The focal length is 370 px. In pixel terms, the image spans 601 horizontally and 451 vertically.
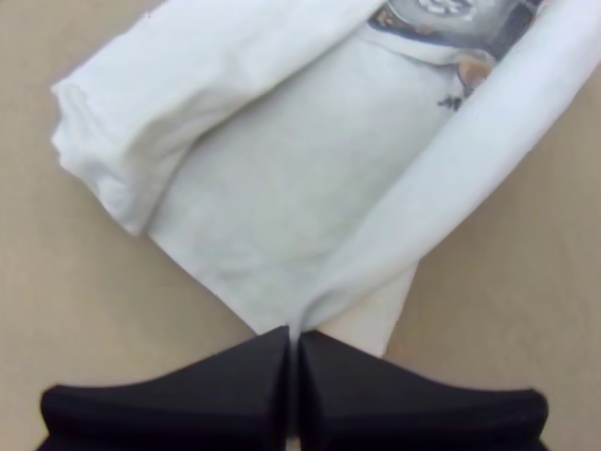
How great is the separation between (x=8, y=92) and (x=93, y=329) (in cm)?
19.9

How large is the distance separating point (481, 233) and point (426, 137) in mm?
64

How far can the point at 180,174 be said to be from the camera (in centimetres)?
18.4

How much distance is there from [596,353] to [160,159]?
0.299 metres

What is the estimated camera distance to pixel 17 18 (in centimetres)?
21.7

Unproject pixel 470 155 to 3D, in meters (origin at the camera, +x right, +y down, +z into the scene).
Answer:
(0.067, -0.028, 0.132)

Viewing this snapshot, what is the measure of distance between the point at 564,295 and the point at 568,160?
0.095 m

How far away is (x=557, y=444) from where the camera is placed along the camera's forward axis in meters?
0.171

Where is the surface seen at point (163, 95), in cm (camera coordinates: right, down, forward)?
(-6.1, -5.9, 14.9)

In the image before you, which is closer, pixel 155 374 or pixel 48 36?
pixel 155 374

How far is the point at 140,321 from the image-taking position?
7.03 inches

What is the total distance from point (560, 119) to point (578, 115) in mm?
24

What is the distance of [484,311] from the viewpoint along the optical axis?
18.6 centimetres

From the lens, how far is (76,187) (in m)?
0.191

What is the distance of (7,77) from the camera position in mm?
205

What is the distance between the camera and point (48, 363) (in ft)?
0.561

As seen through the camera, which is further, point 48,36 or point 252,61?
point 48,36

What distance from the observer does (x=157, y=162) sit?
0.514ft

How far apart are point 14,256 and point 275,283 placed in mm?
172

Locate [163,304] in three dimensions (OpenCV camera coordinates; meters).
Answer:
(-0.073, 0.041, 0.181)

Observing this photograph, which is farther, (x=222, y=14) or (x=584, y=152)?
(x=584, y=152)
